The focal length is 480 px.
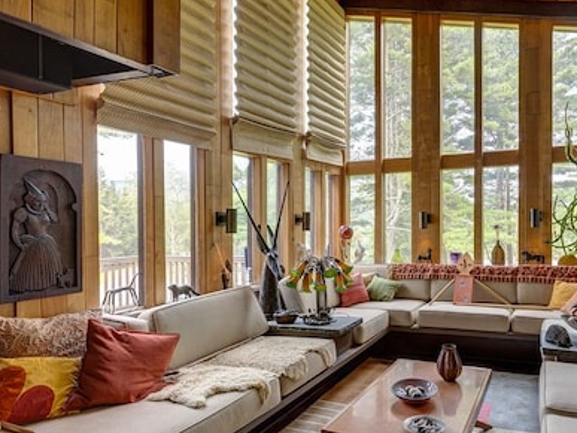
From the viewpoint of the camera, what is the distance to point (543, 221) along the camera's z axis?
5.22 meters

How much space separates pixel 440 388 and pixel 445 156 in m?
3.80

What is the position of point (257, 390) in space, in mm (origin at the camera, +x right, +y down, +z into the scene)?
(-162, 956, 2685)

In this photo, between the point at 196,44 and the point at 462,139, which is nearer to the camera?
the point at 196,44

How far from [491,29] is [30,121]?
502 centimetres

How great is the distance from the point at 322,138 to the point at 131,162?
2624mm

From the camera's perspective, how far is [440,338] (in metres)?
4.59

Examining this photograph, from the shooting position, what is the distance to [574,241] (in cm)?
505

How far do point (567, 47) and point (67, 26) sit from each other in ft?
17.1

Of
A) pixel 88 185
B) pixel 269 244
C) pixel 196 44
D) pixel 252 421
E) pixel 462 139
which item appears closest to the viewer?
pixel 252 421

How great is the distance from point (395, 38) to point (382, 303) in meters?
3.40

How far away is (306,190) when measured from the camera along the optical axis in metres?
5.71

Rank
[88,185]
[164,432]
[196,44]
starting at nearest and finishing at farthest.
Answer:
[164,432] → [88,185] → [196,44]

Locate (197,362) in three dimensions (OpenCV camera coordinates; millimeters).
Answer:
(-572, 943, 3226)

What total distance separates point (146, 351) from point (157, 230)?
1236 millimetres

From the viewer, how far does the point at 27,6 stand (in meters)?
2.08

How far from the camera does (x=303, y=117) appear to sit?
5476mm

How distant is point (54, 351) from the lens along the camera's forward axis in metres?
2.62

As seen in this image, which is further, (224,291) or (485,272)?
(485,272)

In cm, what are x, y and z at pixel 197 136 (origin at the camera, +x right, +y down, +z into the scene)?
(-70, -63, 398)

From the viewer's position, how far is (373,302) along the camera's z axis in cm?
521

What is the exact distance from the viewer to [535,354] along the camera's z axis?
4.22 meters

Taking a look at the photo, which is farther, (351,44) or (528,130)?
(351,44)
